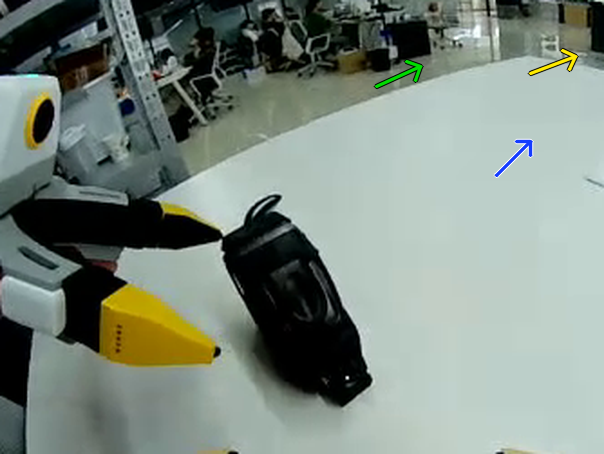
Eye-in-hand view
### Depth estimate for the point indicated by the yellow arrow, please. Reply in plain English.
The z-distance from the camera to the point indicated by the yellow arrow is 4074 mm.

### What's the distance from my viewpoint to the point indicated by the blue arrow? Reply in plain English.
The estimated depth of the point indicated by the blue arrow from the camera is 392 mm.

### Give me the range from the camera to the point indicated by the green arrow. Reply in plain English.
The camera is separated from the point indicated by the green arrow by 4419 mm.

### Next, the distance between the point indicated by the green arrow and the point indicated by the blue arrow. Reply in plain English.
A string stretched from the point indicated by the green arrow to the point indicated by the blue arrow would measure 4631 mm.

